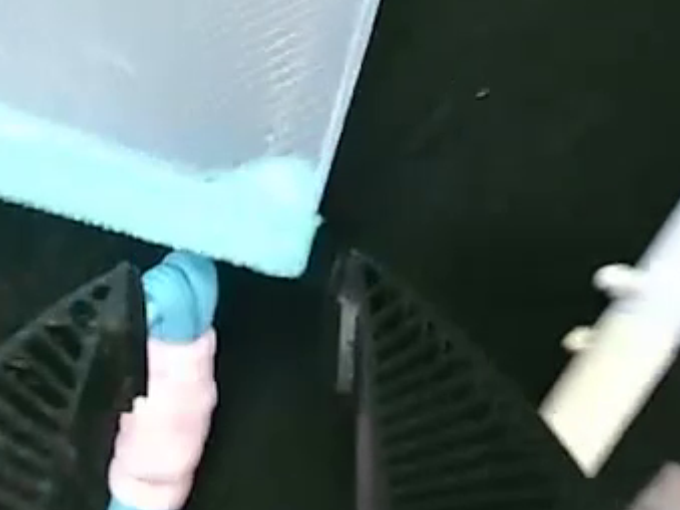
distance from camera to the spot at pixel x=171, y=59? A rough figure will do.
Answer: 6 in
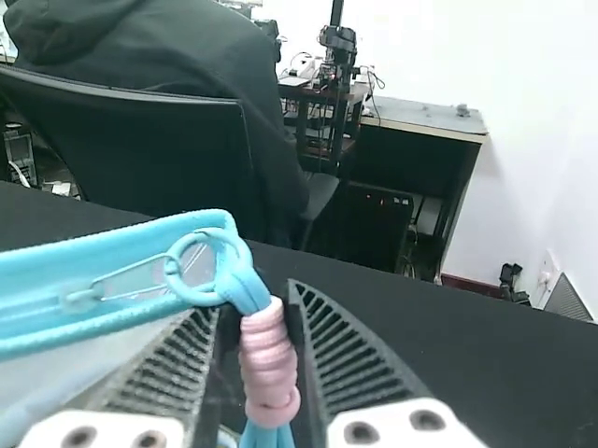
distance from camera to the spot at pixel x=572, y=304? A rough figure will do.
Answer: 48 in
